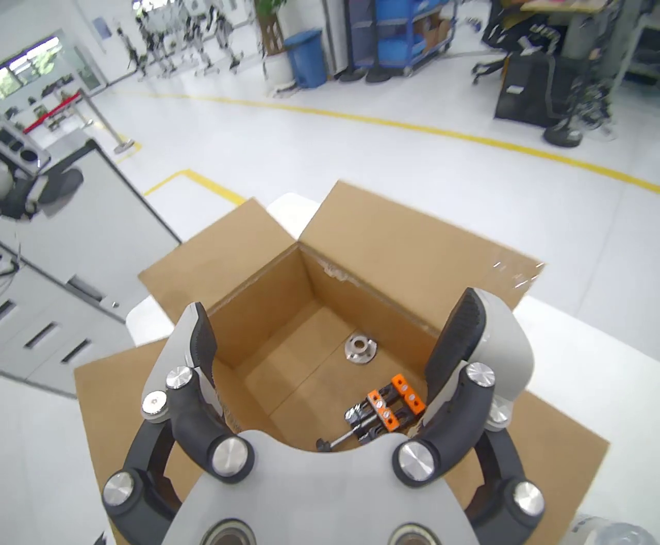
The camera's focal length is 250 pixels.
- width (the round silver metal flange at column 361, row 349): 5.5 cm
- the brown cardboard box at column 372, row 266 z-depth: 33.3 cm
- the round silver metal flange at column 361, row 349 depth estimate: 42.9 cm
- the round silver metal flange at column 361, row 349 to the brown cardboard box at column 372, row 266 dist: 17.0 cm
